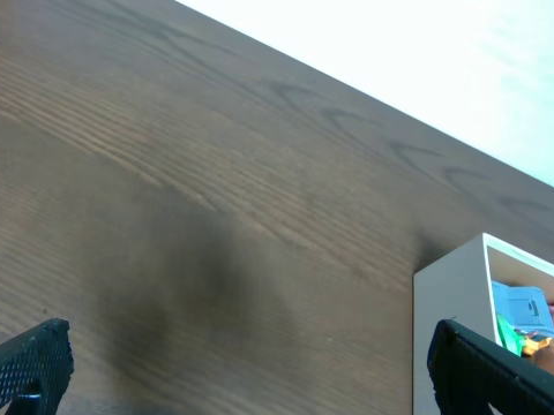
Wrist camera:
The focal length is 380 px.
The depth of the surface at x=94, y=180 is 35.4 centimeters.
From the lens, the surface at x=257, y=228 is about 39.8 centimeters away.
Of the surface at x=53, y=75 and the surface at x=511, y=218, the one sitting further away is the surface at x=511, y=218.
Straight-line distance, the surface at x=257, y=228 to the surface at x=94, y=180: 17.2 centimeters.
